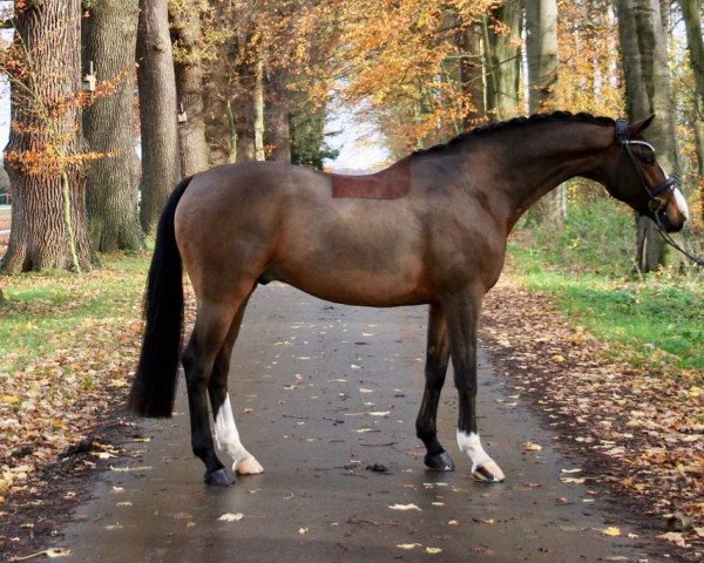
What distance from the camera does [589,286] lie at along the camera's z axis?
16953 millimetres

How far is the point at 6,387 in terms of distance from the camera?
30.4ft

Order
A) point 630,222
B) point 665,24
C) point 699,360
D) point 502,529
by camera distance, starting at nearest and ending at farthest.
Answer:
1. point 502,529
2. point 699,360
3. point 630,222
4. point 665,24

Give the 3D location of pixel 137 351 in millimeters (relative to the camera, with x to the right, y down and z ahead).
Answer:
(-2323, 757, 11859)

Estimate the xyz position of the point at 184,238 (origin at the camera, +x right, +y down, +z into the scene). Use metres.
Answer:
(-1.06, -0.27, 6.93)

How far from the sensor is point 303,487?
645 cm

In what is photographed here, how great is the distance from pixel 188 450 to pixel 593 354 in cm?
519

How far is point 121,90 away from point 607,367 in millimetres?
17019

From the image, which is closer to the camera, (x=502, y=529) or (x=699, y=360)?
(x=502, y=529)

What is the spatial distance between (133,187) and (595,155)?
1945 centimetres

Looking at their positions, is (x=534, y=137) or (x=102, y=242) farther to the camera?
(x=102, y=242)

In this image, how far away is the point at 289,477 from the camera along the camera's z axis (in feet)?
22.0

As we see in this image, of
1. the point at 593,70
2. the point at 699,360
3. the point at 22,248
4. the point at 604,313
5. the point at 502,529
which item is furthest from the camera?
the point at 593,70

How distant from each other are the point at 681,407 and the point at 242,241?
3.91 metres

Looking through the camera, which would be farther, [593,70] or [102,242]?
[593,70]

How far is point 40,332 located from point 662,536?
28.7ft

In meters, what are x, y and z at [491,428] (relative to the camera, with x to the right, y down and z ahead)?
(1.04, 1.10, 8.15)

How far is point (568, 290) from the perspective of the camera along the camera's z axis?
663 inches

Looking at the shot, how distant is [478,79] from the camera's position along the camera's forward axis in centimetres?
3122

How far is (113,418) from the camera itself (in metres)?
8.64

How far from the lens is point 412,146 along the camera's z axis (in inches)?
2056

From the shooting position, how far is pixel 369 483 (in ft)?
21.4

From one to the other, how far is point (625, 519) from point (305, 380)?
15.6 feet
